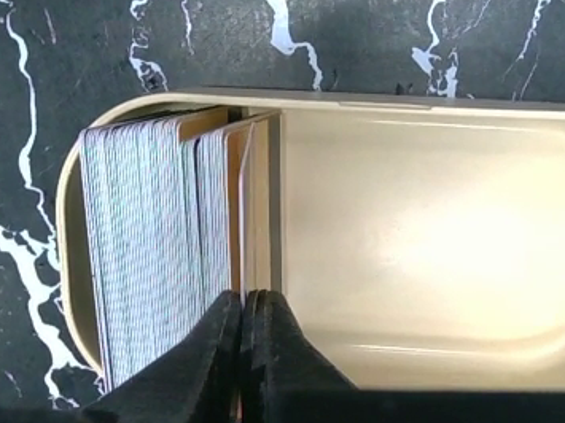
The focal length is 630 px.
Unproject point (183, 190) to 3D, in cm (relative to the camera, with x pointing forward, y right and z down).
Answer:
(16.4, -2.6, -0.6)

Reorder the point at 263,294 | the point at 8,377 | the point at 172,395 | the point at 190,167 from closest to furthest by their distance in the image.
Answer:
the point at 172,395 → the point at 263,294 → the point at 190,167 → the point at 8,377

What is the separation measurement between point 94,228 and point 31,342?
10.3 cm

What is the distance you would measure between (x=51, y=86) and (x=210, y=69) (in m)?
0.057

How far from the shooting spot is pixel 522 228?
0.216 m

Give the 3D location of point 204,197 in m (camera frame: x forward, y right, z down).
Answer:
(0.165, -0.021, -0.004)

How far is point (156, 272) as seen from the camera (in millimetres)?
171

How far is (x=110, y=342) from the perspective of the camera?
0.180 meters

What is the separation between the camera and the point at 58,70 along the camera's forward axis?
0.717ft

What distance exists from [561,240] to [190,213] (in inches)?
5.16

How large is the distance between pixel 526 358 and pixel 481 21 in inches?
4.70

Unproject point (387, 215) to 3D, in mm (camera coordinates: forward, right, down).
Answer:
(218, 36, 1)

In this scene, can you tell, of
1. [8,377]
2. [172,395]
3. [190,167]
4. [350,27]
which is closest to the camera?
[172,395]

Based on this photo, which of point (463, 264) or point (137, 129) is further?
point (463, 264)

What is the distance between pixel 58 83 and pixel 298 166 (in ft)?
0.292

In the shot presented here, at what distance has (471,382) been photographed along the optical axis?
0.225 metres

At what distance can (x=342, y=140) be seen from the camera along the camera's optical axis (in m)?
0.213

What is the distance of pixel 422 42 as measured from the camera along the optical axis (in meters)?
0.208

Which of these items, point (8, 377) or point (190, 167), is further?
point (8, 377)

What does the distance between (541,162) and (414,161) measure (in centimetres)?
4.2

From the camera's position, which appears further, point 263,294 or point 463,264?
point 463,264

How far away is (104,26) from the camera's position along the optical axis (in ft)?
0.700

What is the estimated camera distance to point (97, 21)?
0.213 m
